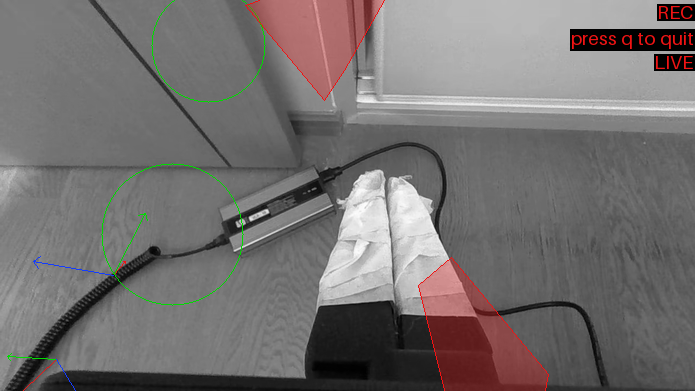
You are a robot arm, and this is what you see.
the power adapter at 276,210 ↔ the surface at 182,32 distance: 15.0 inches.
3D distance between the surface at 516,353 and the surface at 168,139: 31.4 inches.
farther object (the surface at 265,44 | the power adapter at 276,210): The power adapter at 276,210.
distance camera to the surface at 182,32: 18.2 inches.
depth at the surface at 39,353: 27.8 inches.
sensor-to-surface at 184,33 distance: 18.3 inches.
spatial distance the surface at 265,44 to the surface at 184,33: 7.7 inches.
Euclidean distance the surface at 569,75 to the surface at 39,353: 47.2 inches.
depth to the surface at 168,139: 28.2 inches.
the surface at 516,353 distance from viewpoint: 26.1 inches.
